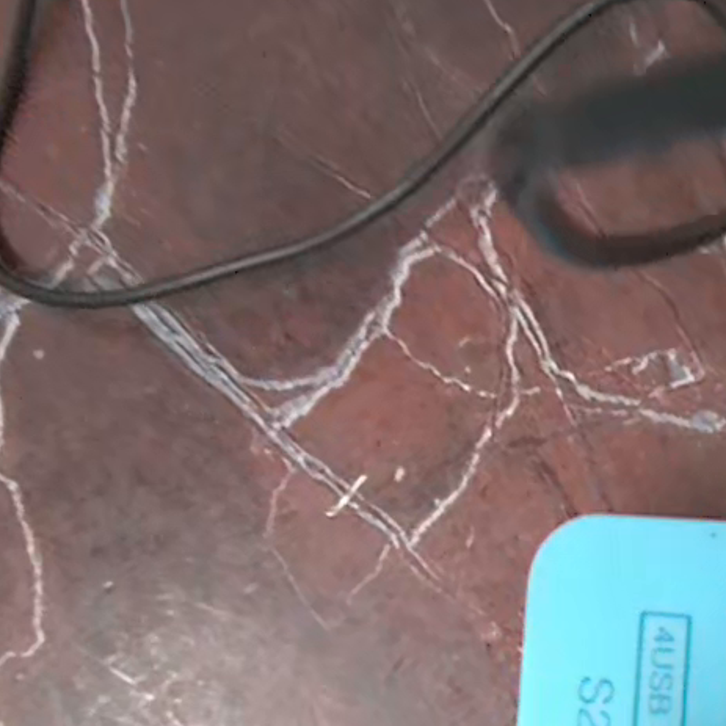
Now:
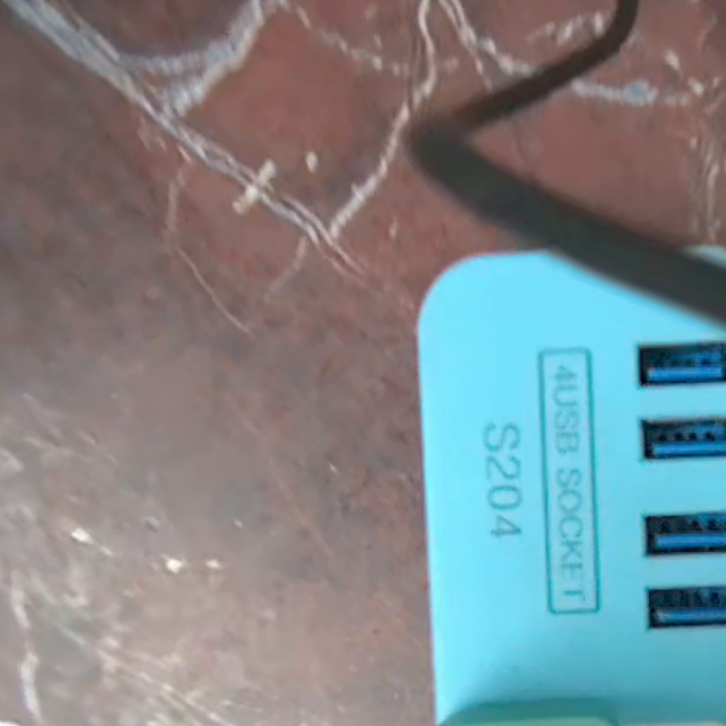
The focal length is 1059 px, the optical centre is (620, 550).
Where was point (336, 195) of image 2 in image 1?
[419, 506]
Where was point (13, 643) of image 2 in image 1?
out of view
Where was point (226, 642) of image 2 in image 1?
out of view
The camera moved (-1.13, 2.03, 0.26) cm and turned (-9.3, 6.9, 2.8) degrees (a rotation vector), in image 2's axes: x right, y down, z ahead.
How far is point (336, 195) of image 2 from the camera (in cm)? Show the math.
In image 1: (419, 506)
Lens distortion: small, but non-square pixels can throw off triangulation
Estimated depth ~ 17.4 cm
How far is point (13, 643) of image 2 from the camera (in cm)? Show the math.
In image 1: out of view, so can't triangulate
Estimated depth ~ 17.8 cm
